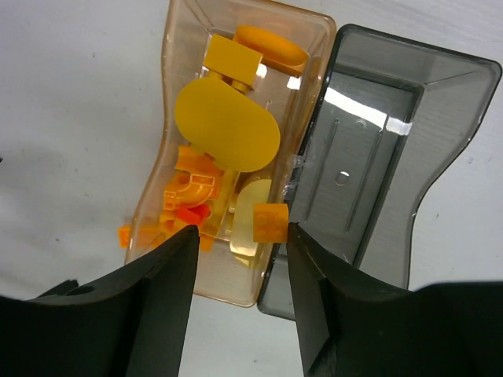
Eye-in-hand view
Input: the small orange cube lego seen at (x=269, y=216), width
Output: about 1.7 centimetres
